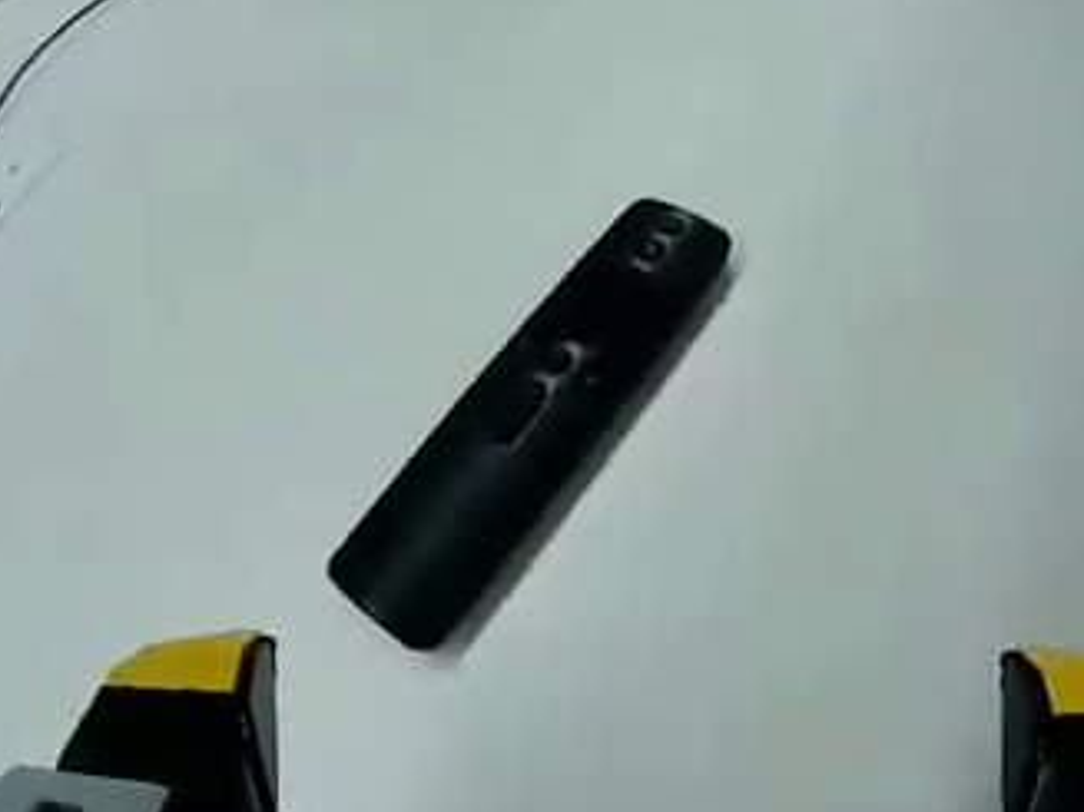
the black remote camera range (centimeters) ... 16
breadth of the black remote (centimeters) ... 4
